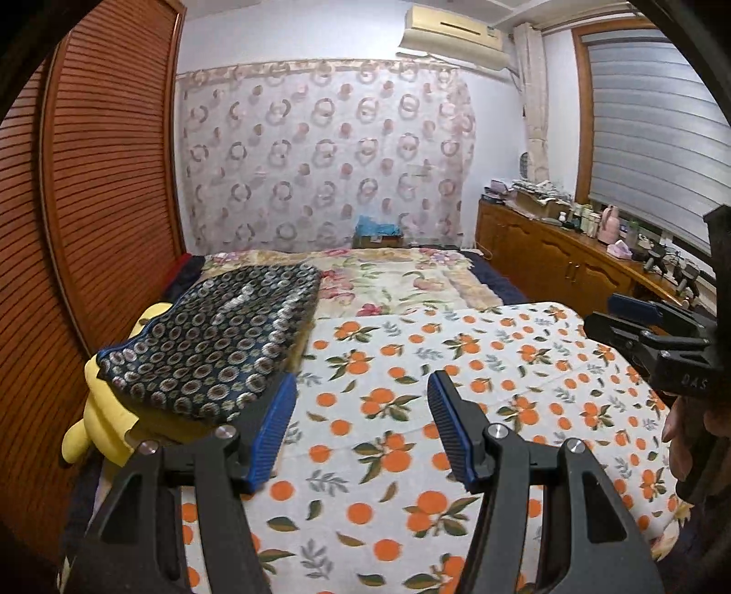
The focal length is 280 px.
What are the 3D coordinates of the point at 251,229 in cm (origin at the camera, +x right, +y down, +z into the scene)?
(-83.9, -56.1, 196.1)

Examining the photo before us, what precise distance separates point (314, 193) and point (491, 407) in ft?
6.41

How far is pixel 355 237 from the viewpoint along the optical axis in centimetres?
208.4

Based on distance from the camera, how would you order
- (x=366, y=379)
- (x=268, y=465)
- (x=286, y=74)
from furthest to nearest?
(x=286, y=74), (x=366, y=379), (x=268, y=465)

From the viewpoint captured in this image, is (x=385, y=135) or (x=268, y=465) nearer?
(x=268, y=465)

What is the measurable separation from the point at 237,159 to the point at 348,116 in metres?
0.86

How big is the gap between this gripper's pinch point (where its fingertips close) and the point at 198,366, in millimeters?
156

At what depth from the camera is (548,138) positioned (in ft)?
5.12

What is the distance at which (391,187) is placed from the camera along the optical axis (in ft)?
6.55

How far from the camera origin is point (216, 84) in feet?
4.46

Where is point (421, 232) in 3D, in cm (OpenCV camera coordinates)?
(47.7, -57.5, 217.8)

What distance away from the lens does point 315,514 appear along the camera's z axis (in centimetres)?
18.8

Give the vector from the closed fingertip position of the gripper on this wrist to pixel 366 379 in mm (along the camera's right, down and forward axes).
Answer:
(6, 58, 207)

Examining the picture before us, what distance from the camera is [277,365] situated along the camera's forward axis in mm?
236

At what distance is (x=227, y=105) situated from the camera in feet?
4.82

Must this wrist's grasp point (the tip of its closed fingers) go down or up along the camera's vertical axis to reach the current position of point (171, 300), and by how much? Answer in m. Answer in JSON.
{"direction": "up", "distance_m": 0.047}

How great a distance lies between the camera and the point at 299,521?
180 mm

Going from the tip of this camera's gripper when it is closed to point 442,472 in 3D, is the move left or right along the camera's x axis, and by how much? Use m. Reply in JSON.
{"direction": "right", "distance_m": 0.077}

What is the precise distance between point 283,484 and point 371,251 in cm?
135.1

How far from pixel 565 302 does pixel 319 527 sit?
1.68 m

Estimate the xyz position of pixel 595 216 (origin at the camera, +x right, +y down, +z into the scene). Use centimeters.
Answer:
(145.2, -54.1, 123.2)

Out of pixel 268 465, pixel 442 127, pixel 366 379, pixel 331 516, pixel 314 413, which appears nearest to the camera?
pixel 268 465

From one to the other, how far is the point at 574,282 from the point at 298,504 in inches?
64.76

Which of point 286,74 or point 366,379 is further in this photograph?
point 286,74

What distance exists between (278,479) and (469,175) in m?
2.38

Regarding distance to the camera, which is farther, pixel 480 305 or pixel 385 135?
pixel 385 135

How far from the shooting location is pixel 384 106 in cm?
168.3
